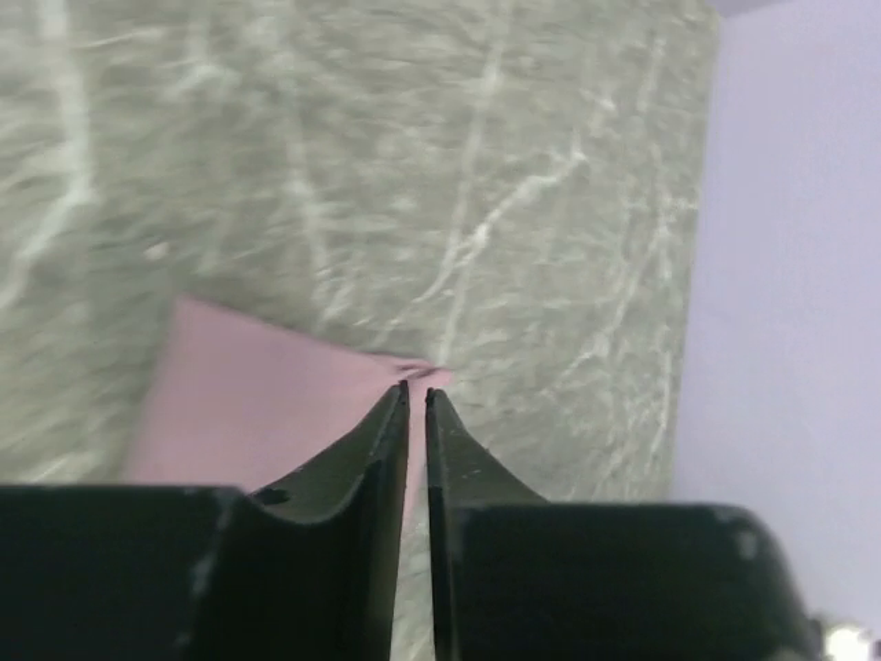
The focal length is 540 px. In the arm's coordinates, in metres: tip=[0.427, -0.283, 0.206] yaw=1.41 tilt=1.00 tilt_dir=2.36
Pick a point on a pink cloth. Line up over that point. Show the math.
Pink cloth: at (252, 395)
Going straight down, the gripper lands at: (192, 329)
Offset right in the picture ≈ 0.033 m
Offset up in the picture ≈ -0.042 m
Picture right, in the arm's axes = (cos(yaw), sin(yaw)) = (cos(1.41), sin(1.41)) = (0.160, 0.987)
Picture up, in the arm's axes = (-sin(yaw), cos(yaw)) = (-0.987, 0.160)
Move = offset right · picture right + offset up · picture up = 0.033 · (0.160, 0.987) + (-0.042) · (-0.987, 0.160) = (0.047, 0.026) m
Goal = tip + move = (0.427, -0.283) + (0.047, 0.026) = (0.474, -0.257) m
Length of the move = √(0.047² + 0.026²) = 0.054 m
Lined up before the move (within 0.02 m)? 0.054 ≥ 0.02, so no
